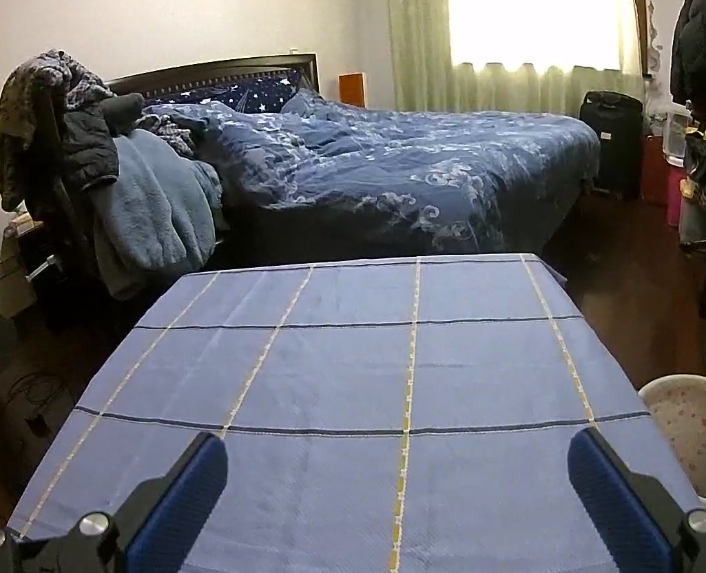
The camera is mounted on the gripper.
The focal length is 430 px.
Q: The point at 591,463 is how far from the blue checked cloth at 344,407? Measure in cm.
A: Straight line: 29.1 cm.
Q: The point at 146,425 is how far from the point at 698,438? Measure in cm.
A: Straight line: 69.3 cm.
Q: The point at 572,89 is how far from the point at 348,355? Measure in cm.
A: Straight line: 312.1 cm.
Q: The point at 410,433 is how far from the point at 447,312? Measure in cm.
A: Straight line: 19.5 cm.
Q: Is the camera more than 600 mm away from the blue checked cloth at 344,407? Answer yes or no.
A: no
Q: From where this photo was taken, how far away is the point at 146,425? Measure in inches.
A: Roughly 14.1 in.
